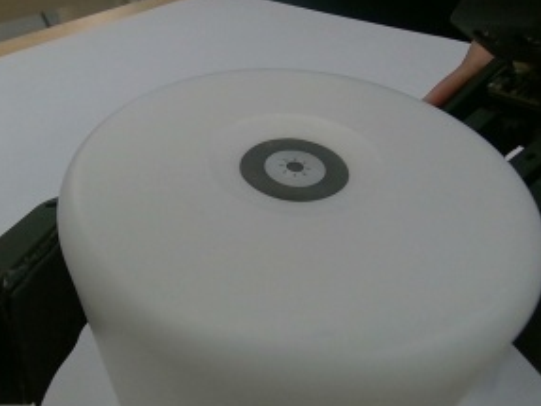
Can you tell how far the spot at [25, 329] is from the camera? 2.6 inches
how far is the spot at [25, 329] from the spot at [183, 25] in real life 18.1 inches
From where this photo was taken, how far away is the spot at [38, 87]? 13.4 inches
Determine whether the spot at [304, 63] is positioned at a distance of less than 40 inches from the camera. Yes or no? yes
depth of the spot at [432, 144] 3.0 inches
From the camera's point of view, is the spot at [247, 210] or the spot at [183, 25] farther away? the spot at [183, 25]
Is the separation between the spot at [25, 371] and the camera under 4 inches? Yes or no? yes
Measure the straight-line distance from the spot at [25, 371] to the spot at [432, 144]. 3.2 inches
